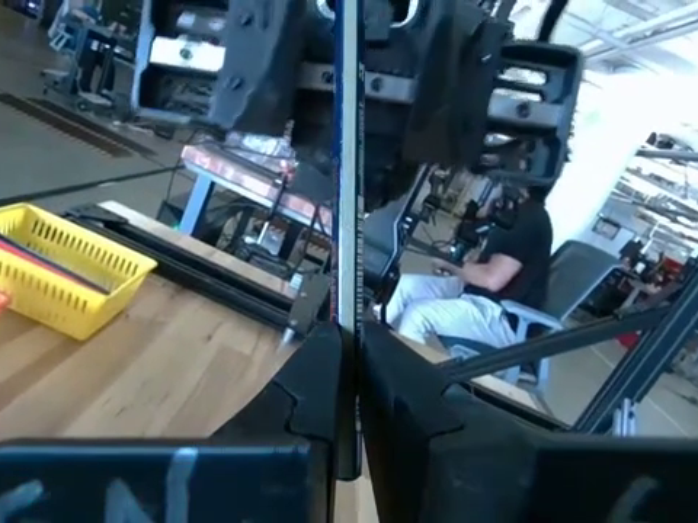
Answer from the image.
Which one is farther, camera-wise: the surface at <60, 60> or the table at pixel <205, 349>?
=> The surface at <60, 60>
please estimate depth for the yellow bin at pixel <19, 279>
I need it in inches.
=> 14.9 in
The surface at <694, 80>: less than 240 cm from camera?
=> No
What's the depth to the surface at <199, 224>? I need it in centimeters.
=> 163.2 cm
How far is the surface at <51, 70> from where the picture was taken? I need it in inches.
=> 189.7 in
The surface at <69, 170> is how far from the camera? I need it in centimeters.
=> 328.9 cm
